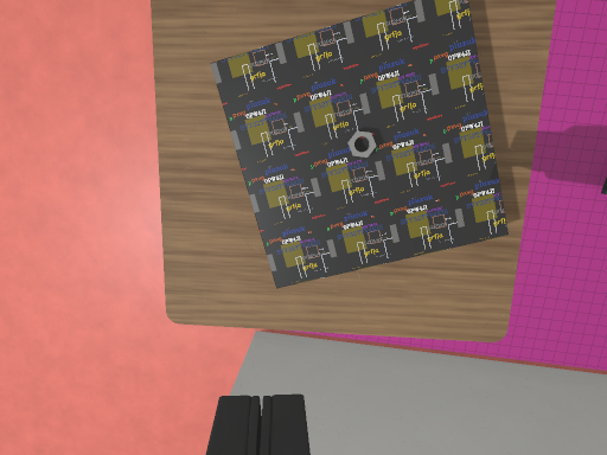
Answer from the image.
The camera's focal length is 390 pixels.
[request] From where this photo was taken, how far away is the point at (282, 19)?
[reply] 0.327 m
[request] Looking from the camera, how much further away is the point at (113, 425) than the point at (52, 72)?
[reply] 0.202 m
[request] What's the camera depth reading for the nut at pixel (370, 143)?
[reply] 0.304 m
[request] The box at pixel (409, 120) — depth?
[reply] 0.309 m
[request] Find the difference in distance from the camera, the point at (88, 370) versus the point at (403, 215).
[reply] 0.800 m
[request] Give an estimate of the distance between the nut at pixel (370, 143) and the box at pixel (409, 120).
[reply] 0.037 m
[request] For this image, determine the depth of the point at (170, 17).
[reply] 0.333 m
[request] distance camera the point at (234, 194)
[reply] 0.361 m
